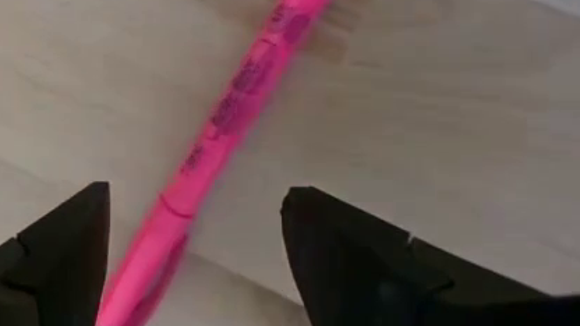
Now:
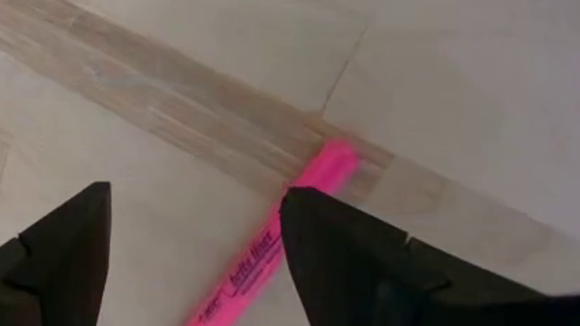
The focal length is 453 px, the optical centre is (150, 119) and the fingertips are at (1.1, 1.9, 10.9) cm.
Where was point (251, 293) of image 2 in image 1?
[238, 130]
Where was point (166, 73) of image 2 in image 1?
out of view
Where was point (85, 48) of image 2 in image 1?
out of view
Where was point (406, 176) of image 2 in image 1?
out of view
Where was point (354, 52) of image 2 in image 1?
out of view
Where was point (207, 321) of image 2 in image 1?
[190, 171]
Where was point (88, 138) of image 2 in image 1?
out of view
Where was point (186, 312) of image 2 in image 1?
[168, 168]
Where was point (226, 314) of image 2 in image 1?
[210, 159]
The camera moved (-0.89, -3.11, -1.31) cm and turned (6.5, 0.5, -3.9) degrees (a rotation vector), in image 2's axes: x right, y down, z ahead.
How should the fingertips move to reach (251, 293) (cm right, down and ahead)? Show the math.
In image 1: (238, 130)
Lens distortion: small
With the camera's turn undone = (238, 130) rotated by (-6.5, -0.5, 3.9) degrees = (232, 188)
Shift in y = 188 - 293 = -105 px
Pixels from centre = 188 - 119 = 69 px
Depth = (focal length · move down - pixels from centre · move ahead) / shift = (453 · (-3.11) - 69 · (-1.31)) / (-105) = (-1408.83 - (-90.39)) / (-105) = -1318.44 / (-105) = 12.6 cm
Right of the camera = (x - centre x) · depth / focal length = (251 - 150) · 12.6 / 453 = 2.8 cm
Down from the camera = (y - centre y) · depth / focal length = (293 - 119) · 12.6 / 453 = 4.8 cm
Offset = (right, down, depth) - fingertips = (2.8, 4.8, 12.6) - (1.1, 1.9, 10.9) = (1.7, 2.9, 1.7) cm
Between the fingers? no
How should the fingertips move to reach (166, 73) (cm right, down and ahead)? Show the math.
In image 1: out of view, so can't triangulate
Depth by eye ≈ 12.8 cm
Right of the camera = (x - centre x) · depth / focal length = (166 - 150) · 12.8 / 453 = 0.5 cm
Down from the camera = (y - centre y) · depth / focal length = (73 - 119) · 12.8 / 453 = -1.3 cm
Offset = (right, down, depth) - fingertips = (0.5, -1.3, 12.8) - (1.1, 1.9, 10.9) = (-0.6, -3.2, 1.9) cm
Between the fingers? no
